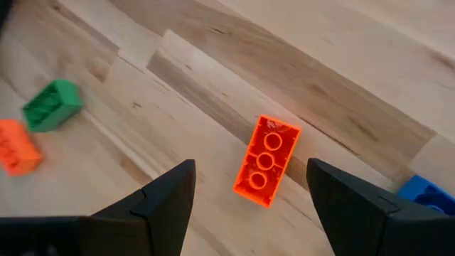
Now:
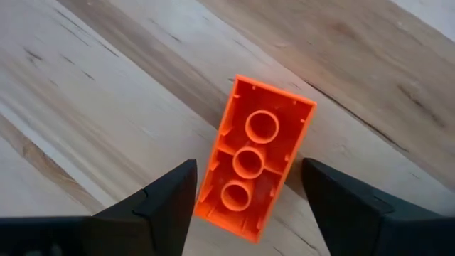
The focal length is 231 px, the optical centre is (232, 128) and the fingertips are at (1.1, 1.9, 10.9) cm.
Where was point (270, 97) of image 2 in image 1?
[277, 126]
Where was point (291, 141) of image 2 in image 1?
[288, 149]
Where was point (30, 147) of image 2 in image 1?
[127, 161]
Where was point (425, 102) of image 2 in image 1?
[364, 126]
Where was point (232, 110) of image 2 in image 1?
[257, 132]
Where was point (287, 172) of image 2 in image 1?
[286, 166]
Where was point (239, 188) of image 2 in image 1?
[259, 176]
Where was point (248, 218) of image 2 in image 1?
[264, 193]
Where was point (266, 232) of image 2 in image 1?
[273, 201]
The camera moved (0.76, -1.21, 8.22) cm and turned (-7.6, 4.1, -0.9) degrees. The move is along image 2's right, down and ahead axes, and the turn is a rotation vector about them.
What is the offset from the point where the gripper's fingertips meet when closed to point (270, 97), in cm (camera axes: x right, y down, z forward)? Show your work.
In image 1: (277, 126)
Lens distortion: small
With the camera's turn undone = (277, 126) rotated by (7.6, -4.1, 0.9) degrees = (261, 96)
Disparity in x = 261 - 270 = -9 px, too small to triangulate
Estimated depth ~ 8.9 cm
Right of the camera = (x - centre x) * depth / focal length = (270 - 232) * 8.9 / 231 = 1.5 cm
Down from the camera = (y - centre y) * depth / focal length = (97 - 128) * 8.9 / 231 = -1.2 cm
From the fingertips = (right, down, depth) - fingertips = (1.5, -1.2, 8.9) - (1.1, 1.9, 10.9) = (0.4, -3.1, -2.0) cm
Between the fingers? no
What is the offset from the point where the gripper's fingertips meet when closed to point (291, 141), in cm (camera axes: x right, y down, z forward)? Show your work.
In image 1: (288, 149)
Lens distortion: small
With the camera's turn undone = (288, 149) rotated by (7.6, -4.1, 0.9) degrees = (270, 119)
Disparity in y = 119 - 141 = -22 px
Pixels from centre = 119 - 128 = -9 px
Depth = (focal length * move down - pixels from centre * move ahead) / disparity = (231 * (-1.21) - (-9) * 8.22) / (-22) = (-279.51 - (-73.98)) / (-22) = -205.53 / (-22) = 9.3 cm
Right of the camera = (x - centre x) * depth / focal length = (291 - 232) * 9.3 / 231 = 2.4 cm
Down from the camera = (y - centre y) * depth / focal length = (141 - 128) * 9.3 / 231 = 0.5 cm
From the fingertips = (right, down, depth) - fingertips = (2.4, 0.5, 9.3) - (1.1, 1.9, 10.9) = (1.3, -1.4, -1.6) cm
Between the fingers? no
